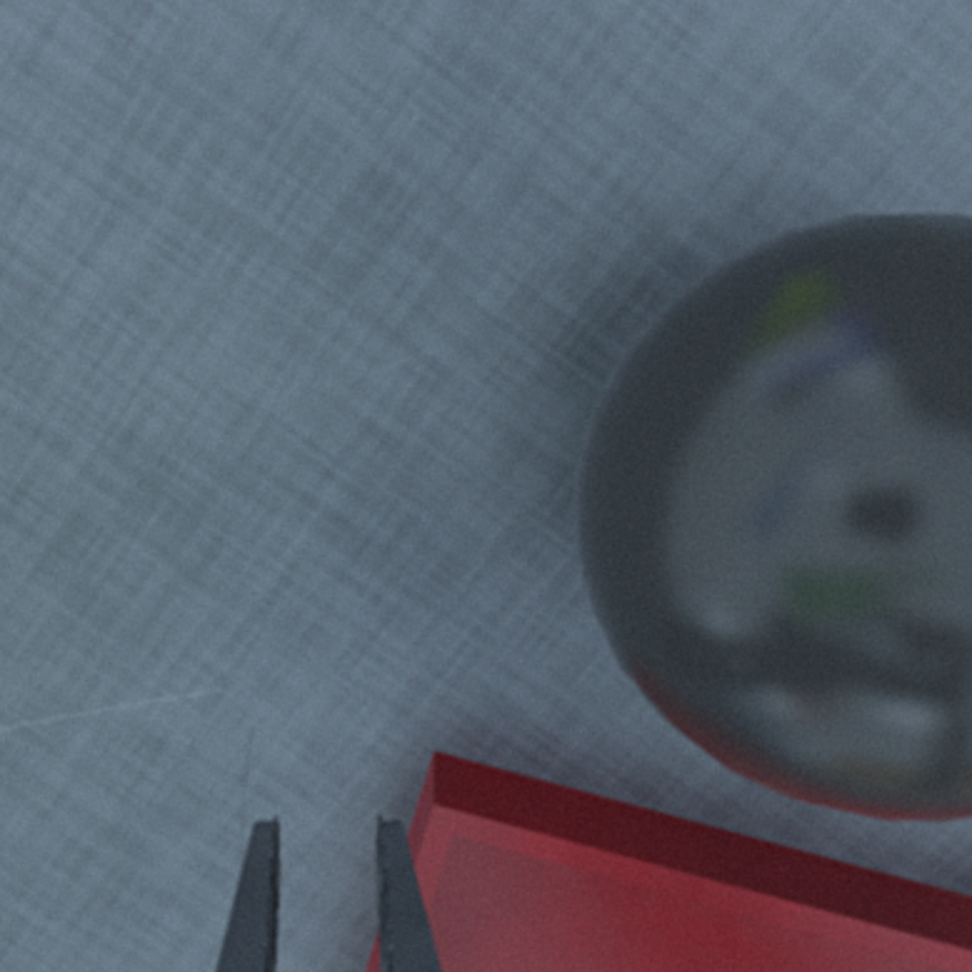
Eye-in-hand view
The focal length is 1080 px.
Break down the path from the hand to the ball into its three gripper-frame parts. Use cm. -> Travel 4.8 centimetres right, 5.6 centimetres up and 1.5 centimetres back.
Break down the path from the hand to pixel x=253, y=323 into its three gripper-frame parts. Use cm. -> Travel 1.0 centimetres left, 4.7 centimetres up and 5.4 centimetres forward.
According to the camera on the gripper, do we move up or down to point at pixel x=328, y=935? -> Go down to aim at pixel x=328, y=935.
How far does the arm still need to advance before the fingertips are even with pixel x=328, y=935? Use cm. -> I'd say 2.6 centimetres.
